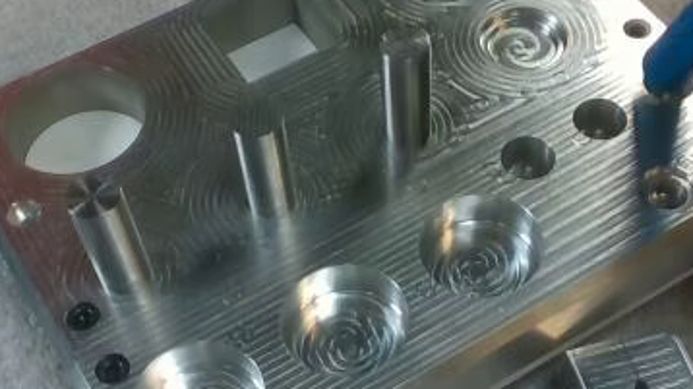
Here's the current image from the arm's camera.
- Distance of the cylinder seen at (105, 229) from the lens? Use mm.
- It's roughly 350 mm from the lens.
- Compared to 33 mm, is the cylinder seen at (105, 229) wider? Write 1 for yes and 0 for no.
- 0
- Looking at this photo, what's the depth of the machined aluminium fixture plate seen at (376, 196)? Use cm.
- The machined aluminium fixture plate seen at (376, 196) sits about 39.7 cm away.
